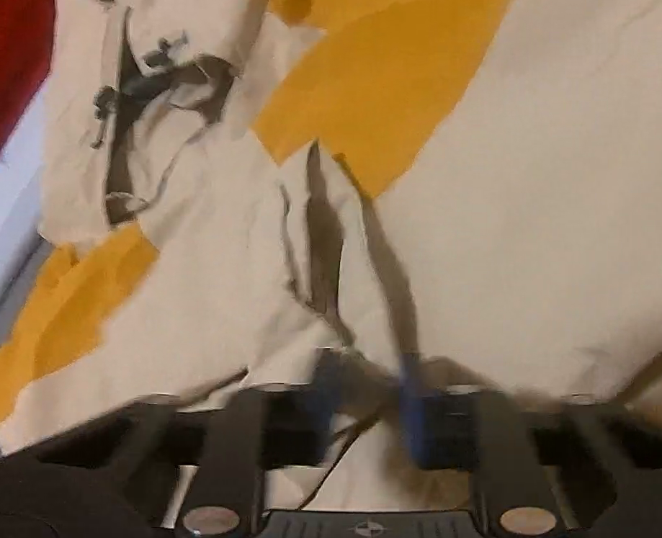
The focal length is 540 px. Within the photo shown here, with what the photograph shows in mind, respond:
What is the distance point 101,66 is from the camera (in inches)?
14.57

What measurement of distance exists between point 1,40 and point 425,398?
2.129 feet

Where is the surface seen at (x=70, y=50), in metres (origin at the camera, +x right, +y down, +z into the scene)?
(-0.234, -0.188, 0.407)

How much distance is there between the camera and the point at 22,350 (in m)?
0.396

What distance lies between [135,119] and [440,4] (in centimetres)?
25.3

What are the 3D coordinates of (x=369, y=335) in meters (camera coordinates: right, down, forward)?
(0.011, 0.019, 0.150)

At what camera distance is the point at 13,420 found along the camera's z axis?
1.150 feet

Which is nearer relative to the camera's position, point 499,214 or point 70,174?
point 499,214

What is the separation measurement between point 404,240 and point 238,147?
13.0cm

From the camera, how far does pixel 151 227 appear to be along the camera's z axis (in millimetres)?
305

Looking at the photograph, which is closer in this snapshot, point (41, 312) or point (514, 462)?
point (514, 462)

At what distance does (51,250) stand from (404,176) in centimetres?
40.1

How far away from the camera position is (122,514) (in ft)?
0.190

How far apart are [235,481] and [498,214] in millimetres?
121

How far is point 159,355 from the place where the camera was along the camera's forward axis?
256mm

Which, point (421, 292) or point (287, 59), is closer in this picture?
point (421, 292)

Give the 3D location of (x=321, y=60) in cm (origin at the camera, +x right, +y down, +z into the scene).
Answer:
(-0.5, -9.7, 23.7)

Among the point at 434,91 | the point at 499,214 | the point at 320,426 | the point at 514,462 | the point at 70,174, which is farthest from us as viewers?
the point at 70,174

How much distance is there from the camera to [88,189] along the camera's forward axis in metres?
0.346

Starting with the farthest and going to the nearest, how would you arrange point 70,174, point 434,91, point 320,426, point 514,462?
point 70,174, point 434,91, point 320,426, point 514,462

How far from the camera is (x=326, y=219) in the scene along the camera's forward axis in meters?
0.177

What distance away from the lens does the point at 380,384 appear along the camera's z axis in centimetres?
14.0

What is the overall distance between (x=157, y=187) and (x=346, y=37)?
0.158m
